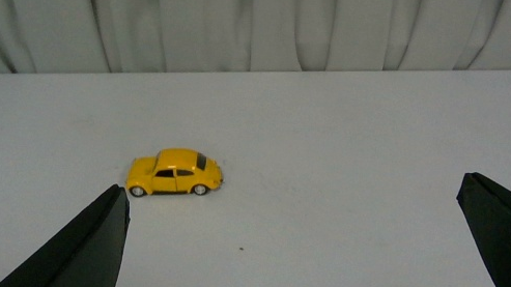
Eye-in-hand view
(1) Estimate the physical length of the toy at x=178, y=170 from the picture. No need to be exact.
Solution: About 99 mm
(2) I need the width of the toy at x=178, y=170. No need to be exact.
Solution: About 48 mm
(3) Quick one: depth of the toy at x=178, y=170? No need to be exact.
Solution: About 433 mm
